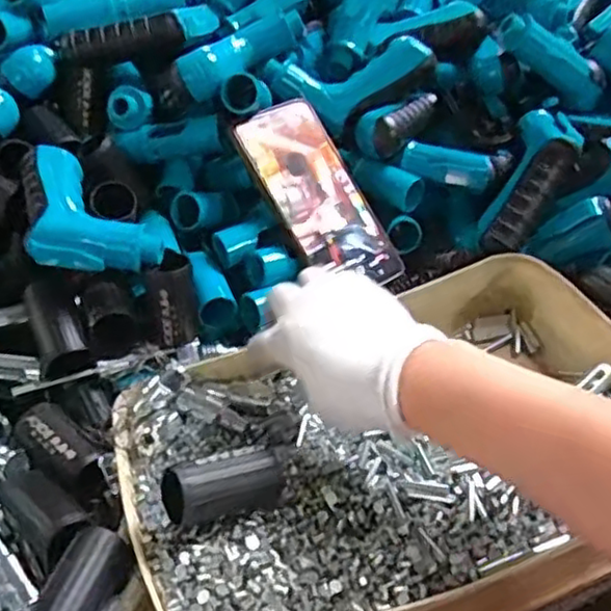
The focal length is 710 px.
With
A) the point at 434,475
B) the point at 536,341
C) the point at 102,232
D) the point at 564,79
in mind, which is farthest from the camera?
the point at 564,79

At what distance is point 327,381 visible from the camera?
402 millimetres

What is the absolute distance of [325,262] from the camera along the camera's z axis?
0.546 meters

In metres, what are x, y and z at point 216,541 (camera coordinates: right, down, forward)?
(-0.049, 0.131, 0.393)

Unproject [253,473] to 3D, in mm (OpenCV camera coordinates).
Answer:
(-30, 95, 400)

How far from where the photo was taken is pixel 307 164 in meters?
0.560

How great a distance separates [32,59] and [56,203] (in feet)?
0.562

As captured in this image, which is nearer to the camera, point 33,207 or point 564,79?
point 33,207

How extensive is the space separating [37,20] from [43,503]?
1.343 ft

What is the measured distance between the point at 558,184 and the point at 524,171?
0.090 feet

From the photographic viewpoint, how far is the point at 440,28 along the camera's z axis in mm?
627

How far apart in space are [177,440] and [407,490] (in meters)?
0.159

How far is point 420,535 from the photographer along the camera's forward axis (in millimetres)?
385

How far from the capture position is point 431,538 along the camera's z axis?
1.259ft

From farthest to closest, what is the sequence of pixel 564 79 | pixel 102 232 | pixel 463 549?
pixel 564 79, pixel 102 232, pixel 463 549

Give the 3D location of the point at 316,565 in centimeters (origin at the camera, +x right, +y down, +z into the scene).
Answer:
(0.6, 14.1, 38.2)

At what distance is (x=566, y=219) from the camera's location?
550 millimetres

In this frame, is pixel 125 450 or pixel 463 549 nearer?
pixel 463 549

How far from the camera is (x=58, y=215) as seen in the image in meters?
0.485

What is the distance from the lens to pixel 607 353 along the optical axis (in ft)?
1.578

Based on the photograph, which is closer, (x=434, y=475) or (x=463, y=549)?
(x=463, y=549)

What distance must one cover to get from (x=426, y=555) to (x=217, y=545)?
0.373ft
